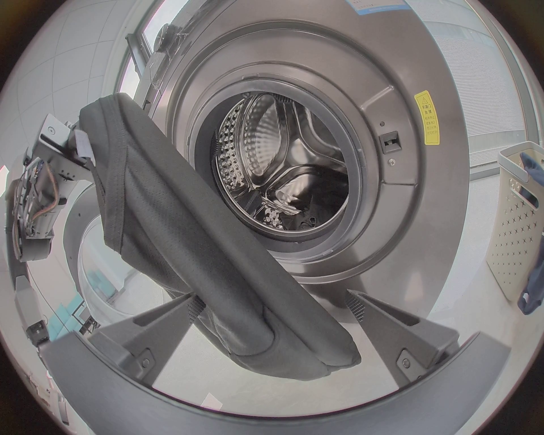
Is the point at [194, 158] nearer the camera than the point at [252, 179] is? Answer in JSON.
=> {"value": true}
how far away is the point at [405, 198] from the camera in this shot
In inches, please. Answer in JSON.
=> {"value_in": 5.6}
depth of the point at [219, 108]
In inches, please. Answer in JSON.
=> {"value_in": 7.3}
